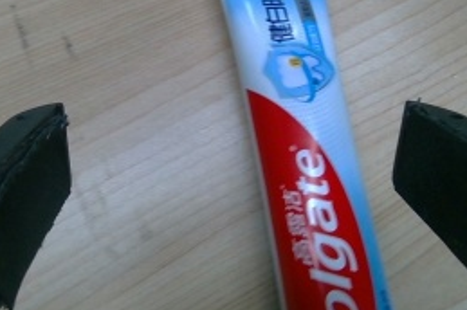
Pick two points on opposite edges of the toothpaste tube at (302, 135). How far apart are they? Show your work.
Real size: about 3.9 cm
Opposite edges: (256, 145), (348, 126)
Size in the image = sqrt((348 - 256)^2 + (145 - 126)^2) = 94 px
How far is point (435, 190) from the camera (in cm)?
8.5
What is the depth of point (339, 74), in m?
0.172
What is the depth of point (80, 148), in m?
0.183
